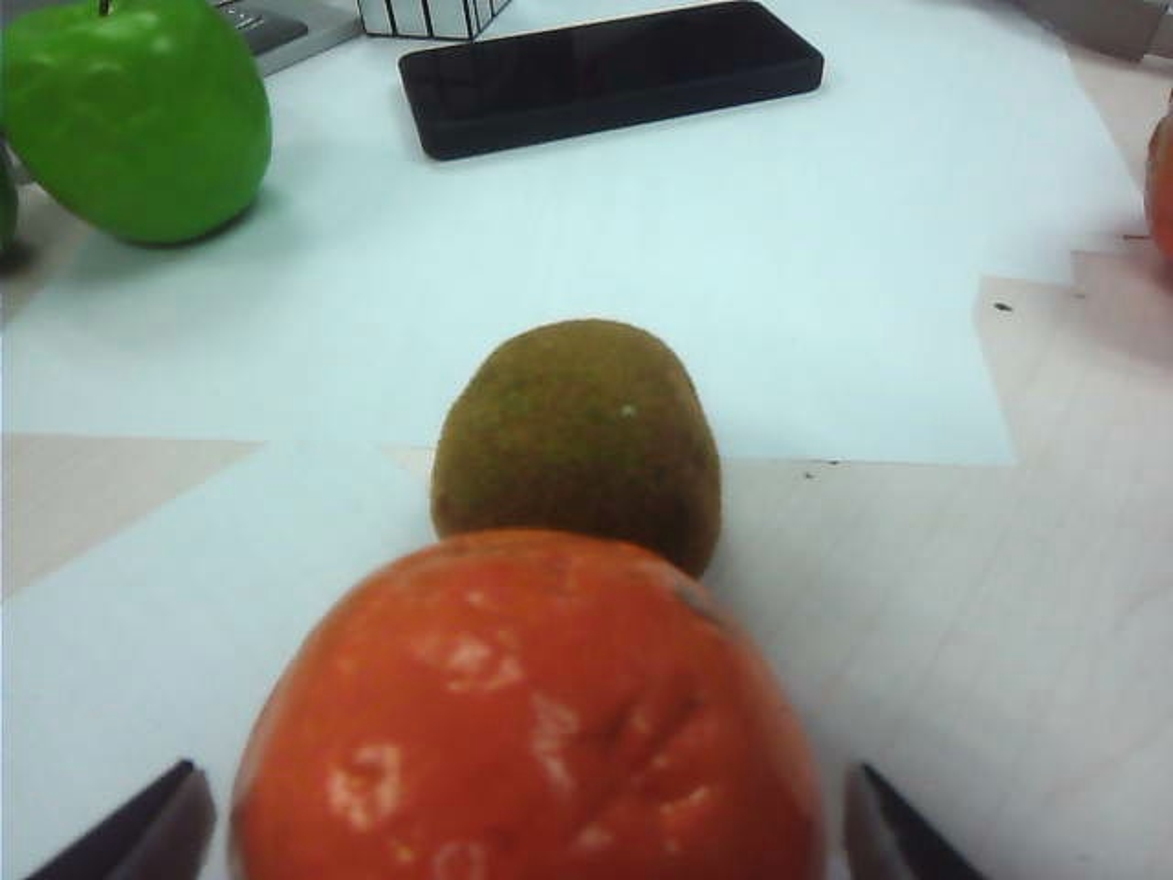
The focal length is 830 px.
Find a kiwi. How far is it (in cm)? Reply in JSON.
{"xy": [580, 446], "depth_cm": 14.6}
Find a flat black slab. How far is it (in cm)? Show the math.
Pixel: (611, 74)
Opposite edges: (411, 108), (800, 35)
Span in the image = √((800 - 411)² + (108 - 35)²) = 396 px
Real span ≈ 16.7 cm
Distance from the camera = focal length × real span / span in the image = 830 × 16.7 / 396 = 35.0 cm
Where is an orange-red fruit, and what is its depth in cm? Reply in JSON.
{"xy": [530, 725], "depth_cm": 8.1}
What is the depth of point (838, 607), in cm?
17.9
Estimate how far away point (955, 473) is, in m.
0.202
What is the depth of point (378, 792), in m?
0.079
